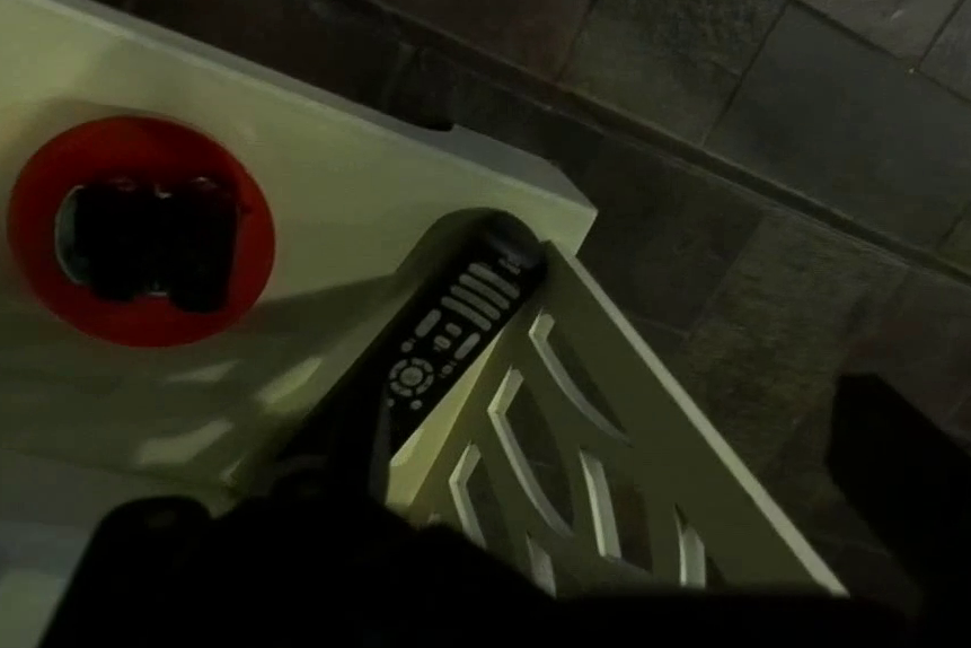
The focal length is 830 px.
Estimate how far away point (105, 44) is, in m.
0.38
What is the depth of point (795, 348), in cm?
70.5
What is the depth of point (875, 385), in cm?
15.0
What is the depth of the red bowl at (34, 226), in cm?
42.0
